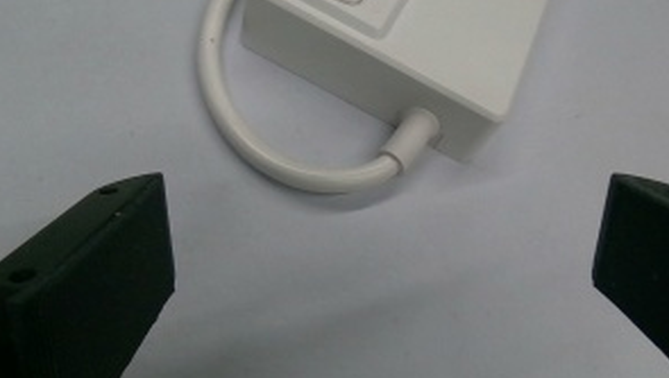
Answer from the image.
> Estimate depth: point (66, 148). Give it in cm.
Around 13.5 centimeters
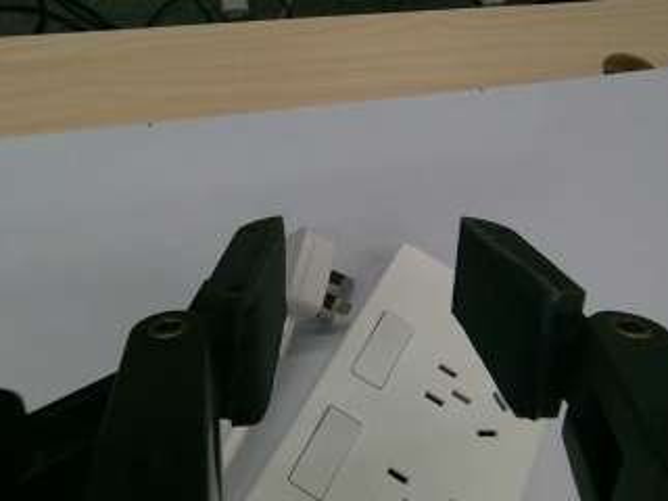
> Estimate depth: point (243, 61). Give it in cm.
Around 29.6 centimeters
